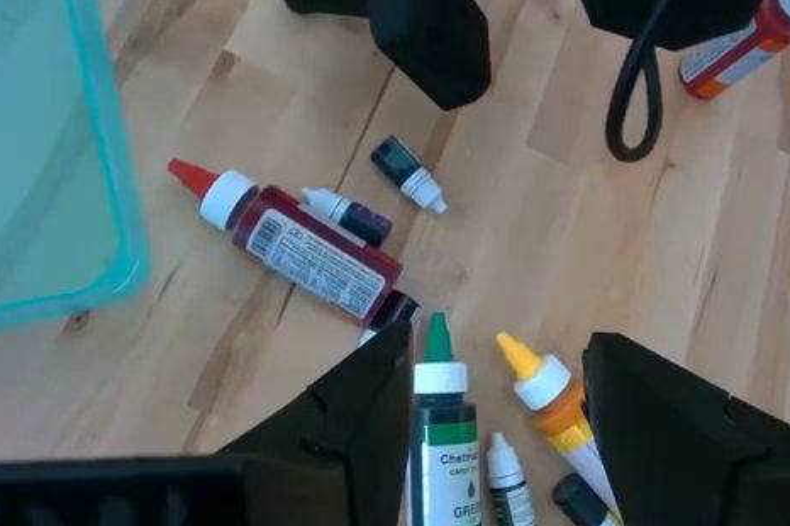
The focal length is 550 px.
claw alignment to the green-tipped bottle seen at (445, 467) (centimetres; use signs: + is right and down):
(-1.5, 11.9)
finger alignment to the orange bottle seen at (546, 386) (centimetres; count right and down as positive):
(3.5, 9.9)
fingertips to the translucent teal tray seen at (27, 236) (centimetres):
25.8
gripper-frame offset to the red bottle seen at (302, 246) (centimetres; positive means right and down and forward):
(-8.1, 2.8, 14.1)
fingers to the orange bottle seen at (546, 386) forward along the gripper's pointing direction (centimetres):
13.7
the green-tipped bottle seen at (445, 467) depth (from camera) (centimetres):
24.6
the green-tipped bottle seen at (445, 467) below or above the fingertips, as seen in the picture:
below
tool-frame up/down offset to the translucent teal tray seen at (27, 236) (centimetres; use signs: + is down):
2.5
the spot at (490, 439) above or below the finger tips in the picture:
below
